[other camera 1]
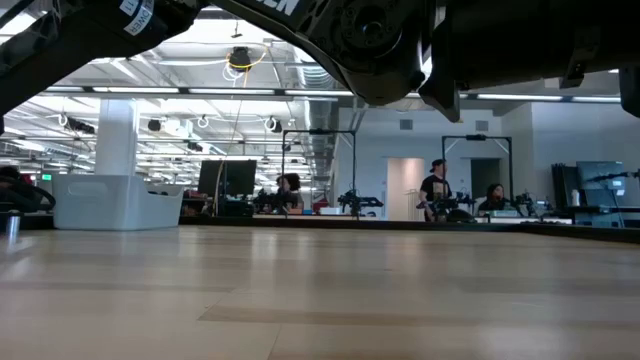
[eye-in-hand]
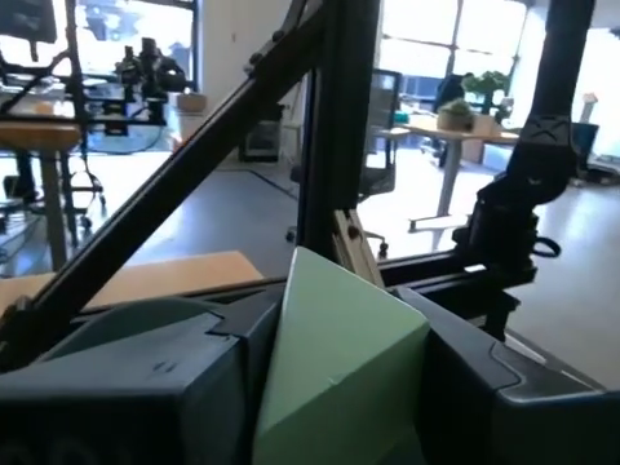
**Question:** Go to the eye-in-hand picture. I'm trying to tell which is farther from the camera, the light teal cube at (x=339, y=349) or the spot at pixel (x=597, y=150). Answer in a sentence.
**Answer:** The spot at pixel (x=597, y=150) is the more distant one.

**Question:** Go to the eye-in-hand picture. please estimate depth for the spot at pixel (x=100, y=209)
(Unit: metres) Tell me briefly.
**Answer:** 2.8 metres from the camera.

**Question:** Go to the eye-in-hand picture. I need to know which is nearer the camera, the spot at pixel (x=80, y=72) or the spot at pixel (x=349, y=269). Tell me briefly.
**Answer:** Should be the spot at pixel (x=349, y=269).

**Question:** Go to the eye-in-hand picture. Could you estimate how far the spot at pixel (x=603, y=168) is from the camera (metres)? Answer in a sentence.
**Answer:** It's about 5.1 metres away.

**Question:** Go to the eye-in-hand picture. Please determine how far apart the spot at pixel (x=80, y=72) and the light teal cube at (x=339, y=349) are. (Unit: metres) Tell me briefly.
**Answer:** Approximately 1.6 metres.

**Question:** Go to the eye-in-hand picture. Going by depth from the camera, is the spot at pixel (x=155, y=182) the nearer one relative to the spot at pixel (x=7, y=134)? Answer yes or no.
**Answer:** yes

